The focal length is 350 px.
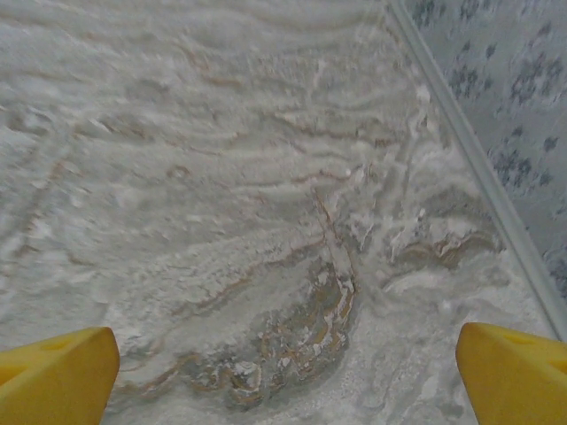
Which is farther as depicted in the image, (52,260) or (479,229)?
(479,229)

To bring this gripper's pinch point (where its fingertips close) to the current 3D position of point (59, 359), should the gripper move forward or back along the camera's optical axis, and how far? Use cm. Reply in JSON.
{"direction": "back", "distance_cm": 2.1}

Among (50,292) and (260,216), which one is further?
(260,216)

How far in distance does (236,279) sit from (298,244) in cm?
4.7

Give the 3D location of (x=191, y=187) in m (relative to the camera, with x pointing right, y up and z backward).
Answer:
(-0.063, 0.017, -0.233)

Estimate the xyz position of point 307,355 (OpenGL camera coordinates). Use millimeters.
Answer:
(14, -83, -201)

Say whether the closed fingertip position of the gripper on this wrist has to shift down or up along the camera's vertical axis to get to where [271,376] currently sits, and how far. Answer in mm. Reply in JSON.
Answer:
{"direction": "down", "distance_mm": 56}

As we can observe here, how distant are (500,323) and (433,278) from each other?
0.174 feet

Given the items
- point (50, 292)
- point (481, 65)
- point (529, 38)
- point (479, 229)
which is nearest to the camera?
point (50, 292)

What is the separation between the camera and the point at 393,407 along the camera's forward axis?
19.8 cm

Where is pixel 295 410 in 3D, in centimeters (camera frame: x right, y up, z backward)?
(0.6, -10.8, -18.8)

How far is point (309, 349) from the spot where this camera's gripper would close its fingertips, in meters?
0.119

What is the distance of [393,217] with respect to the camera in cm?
25.3

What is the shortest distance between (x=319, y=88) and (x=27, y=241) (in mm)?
237

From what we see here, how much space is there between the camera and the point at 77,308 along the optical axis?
18.9 centimetres

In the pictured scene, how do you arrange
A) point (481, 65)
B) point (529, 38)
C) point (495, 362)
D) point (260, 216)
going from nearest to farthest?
point (495, 362) < point (260, 216) < point (529, 38) < point (481, 65)

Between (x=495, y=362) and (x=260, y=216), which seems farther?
(x=260, y=216)

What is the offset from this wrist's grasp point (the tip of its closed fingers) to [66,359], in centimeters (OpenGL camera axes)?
(-4.8, 0.4, 1.9)

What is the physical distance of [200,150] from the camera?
247mm

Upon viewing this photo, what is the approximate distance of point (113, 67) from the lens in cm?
26.3

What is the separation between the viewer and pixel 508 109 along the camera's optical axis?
0.335 meters

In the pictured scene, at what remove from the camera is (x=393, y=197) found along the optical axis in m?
0.260

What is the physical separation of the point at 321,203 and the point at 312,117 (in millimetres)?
78

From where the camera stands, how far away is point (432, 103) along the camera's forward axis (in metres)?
0.314

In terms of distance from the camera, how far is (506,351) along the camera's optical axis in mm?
74

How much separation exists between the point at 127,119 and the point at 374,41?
0.795ft
